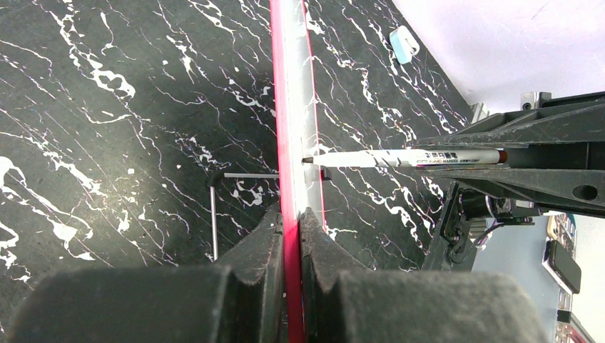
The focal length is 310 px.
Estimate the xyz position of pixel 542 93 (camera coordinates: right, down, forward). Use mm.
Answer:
(169, -56, 210)

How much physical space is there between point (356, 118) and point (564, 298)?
0.80 meters

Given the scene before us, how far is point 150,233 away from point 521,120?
33.5 centimetres

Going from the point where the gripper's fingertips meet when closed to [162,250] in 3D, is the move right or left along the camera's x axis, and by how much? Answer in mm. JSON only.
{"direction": "left", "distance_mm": 139}

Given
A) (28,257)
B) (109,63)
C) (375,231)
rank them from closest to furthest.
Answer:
(28,257) < (109,63) < (375,231)

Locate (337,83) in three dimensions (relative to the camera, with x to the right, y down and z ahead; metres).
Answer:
(0.067, -0.149, 0.506)

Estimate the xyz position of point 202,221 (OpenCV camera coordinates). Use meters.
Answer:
(-0.107, 0.054, 0.350)

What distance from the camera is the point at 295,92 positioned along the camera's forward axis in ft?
0.48

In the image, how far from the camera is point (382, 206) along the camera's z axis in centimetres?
51.1

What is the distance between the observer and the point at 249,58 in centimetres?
42.4

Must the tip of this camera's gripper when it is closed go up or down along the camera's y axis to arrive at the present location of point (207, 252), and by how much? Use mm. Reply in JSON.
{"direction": "down", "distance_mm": 70}

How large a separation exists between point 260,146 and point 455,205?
428 millimetres

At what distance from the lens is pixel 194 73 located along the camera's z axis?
0.38 m

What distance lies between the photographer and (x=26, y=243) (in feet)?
0.88

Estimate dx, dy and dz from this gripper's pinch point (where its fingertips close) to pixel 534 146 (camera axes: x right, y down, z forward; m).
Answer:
(0.148, -0.035, 0.037)

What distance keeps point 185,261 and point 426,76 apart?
591 millimetres

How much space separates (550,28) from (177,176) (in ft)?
2.29

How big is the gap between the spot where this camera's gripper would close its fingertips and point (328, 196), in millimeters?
309

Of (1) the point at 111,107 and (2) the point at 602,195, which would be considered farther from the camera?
(1) the point at 111,107

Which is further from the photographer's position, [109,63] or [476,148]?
[109,63]

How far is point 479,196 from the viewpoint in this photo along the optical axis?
59.4cm

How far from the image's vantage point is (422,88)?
63.6cm

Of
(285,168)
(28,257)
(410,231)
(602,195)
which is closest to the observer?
(285,168)

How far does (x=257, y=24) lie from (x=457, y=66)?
19.24 inches

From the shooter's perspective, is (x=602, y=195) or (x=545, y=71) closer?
(x=602, y=195)

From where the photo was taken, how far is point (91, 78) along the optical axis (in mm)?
317

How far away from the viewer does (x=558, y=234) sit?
2.780 feet
